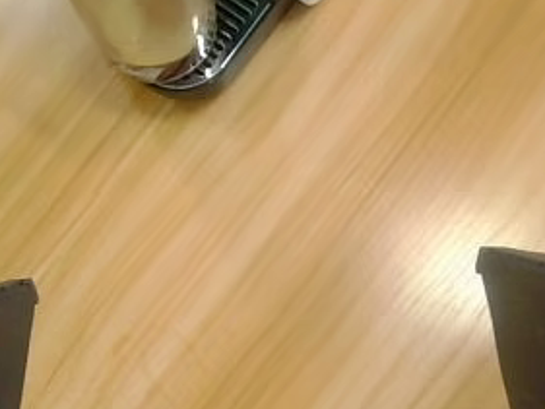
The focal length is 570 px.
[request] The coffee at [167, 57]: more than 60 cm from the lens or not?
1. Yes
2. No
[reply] 2. No
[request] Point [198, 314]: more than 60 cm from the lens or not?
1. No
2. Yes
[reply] 1. No
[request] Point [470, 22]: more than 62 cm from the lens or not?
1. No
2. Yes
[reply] 1. No
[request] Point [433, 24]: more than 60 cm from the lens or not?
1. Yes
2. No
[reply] 2. No
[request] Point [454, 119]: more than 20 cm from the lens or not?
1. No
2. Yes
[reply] 2. Yes
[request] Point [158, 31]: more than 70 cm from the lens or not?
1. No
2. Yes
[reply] 1. No
